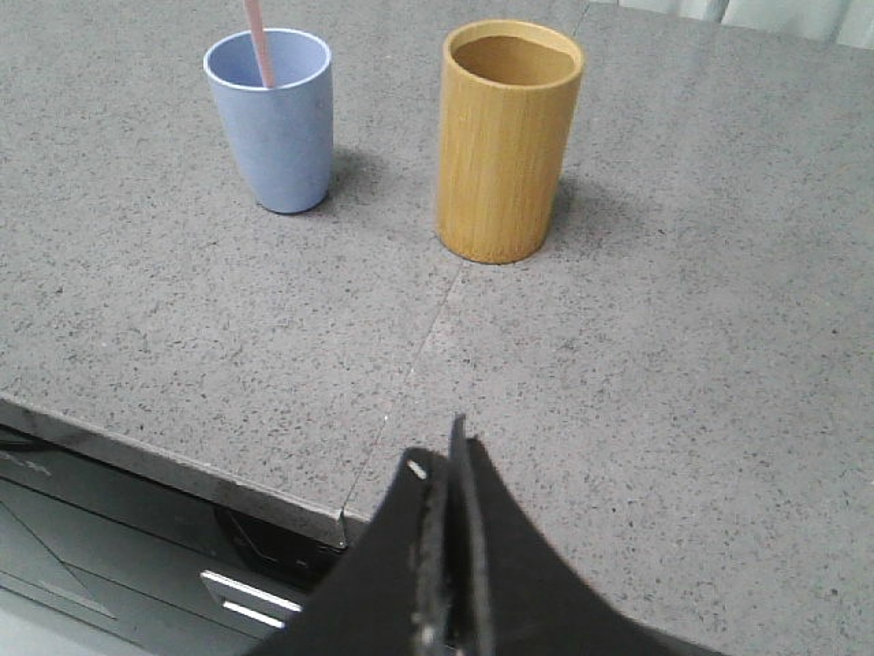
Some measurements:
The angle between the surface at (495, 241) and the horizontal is 90°.
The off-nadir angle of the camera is 41°.
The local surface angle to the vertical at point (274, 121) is 6°.
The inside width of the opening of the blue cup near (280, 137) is 73 millimeters.
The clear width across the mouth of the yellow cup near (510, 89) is 77 millimeters.
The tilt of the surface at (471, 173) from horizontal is 89°.
